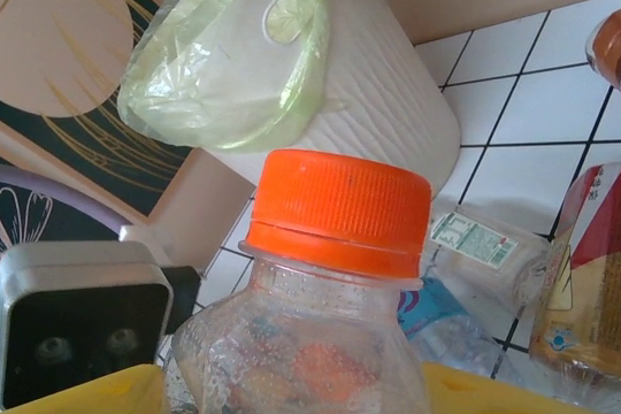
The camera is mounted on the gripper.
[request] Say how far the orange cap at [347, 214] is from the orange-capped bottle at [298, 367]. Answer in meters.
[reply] Approximately 0.023 meters.
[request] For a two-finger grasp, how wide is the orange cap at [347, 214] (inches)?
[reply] Approximately 0.7 inches.
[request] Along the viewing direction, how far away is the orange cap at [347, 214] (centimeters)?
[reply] Approximately 6.8 centimeters.
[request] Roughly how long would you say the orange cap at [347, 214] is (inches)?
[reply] Approximately 1.1 inches.
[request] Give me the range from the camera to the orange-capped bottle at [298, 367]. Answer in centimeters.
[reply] Approximately 6.5 centimeters.
